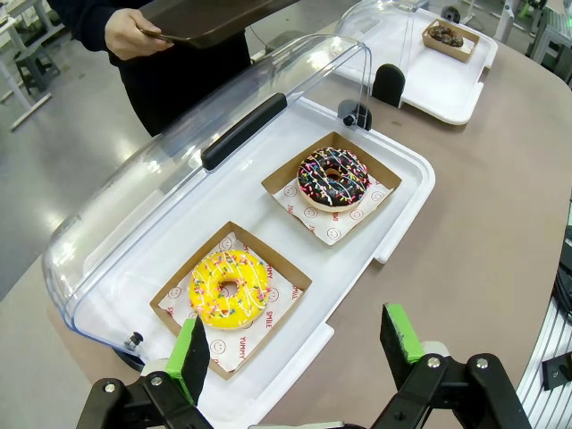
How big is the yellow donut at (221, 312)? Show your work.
Physical span ≈ 9.0 cm
Opposite edges: (228, 250), (228, 328)
Span in the image = 328 − 250 = 78 px
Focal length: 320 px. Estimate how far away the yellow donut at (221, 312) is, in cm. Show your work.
Depth = focal length × physical span ÷ span in the image = 320 × 9.0 ÷ 78 = 36.9 cm
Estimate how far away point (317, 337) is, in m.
0.33
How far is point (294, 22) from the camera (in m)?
2.50
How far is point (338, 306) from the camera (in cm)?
36.8
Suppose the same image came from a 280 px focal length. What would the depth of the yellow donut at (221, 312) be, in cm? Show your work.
Depth = focal length × physical span ÷ span in the image = 280 × 9.0 ÷ 78 = 32.3 cm
